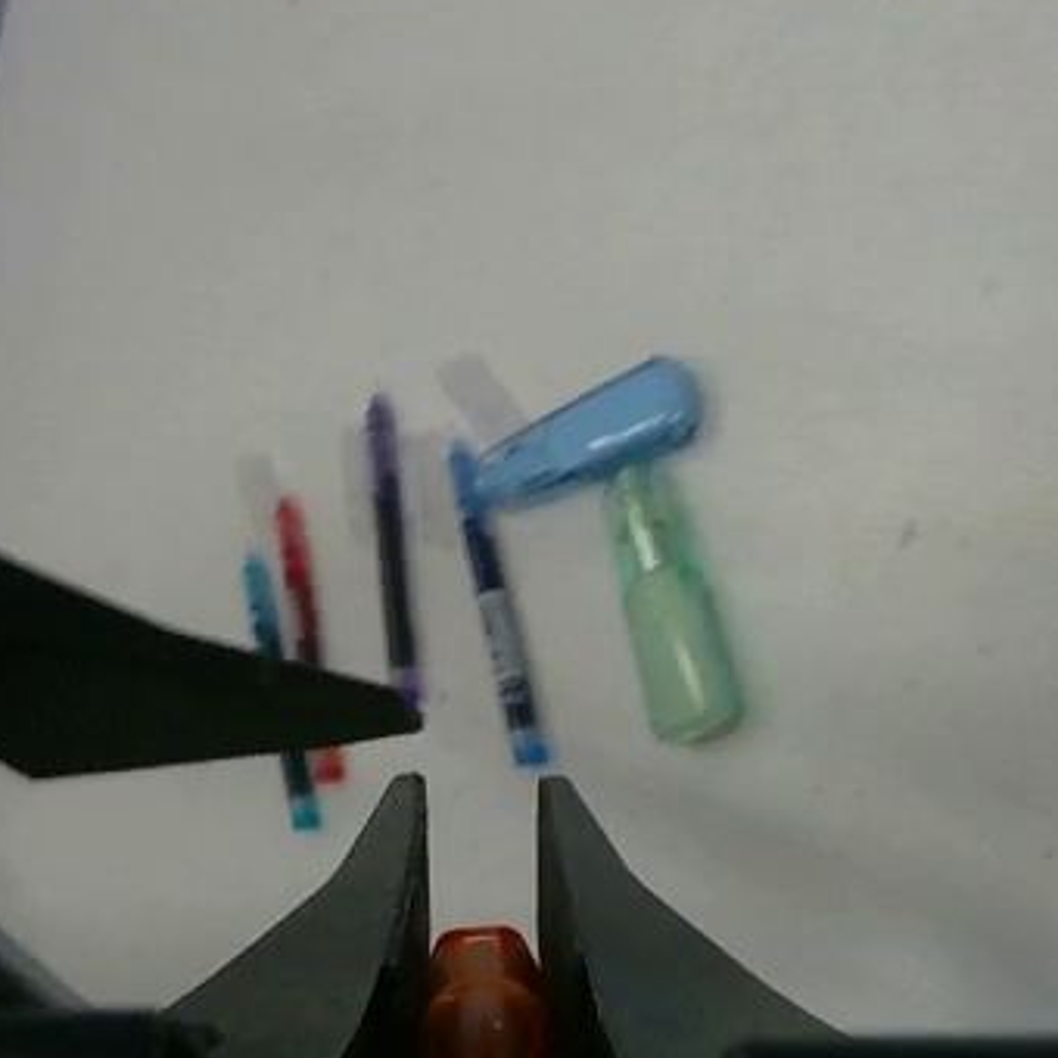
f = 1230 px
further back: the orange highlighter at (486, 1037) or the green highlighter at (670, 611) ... green highlighter
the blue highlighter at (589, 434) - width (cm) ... 3
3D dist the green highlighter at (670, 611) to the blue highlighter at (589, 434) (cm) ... 6
